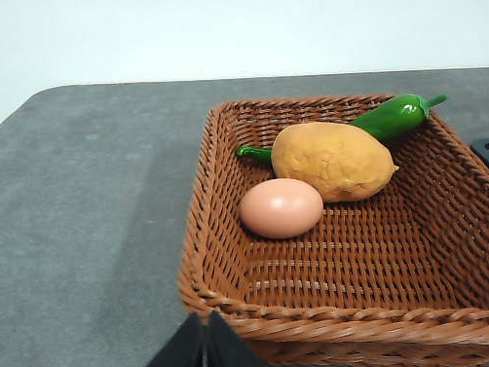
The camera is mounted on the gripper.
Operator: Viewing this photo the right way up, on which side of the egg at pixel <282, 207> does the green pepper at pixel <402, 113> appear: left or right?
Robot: Right
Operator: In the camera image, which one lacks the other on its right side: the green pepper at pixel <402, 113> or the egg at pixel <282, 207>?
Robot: The green pepper
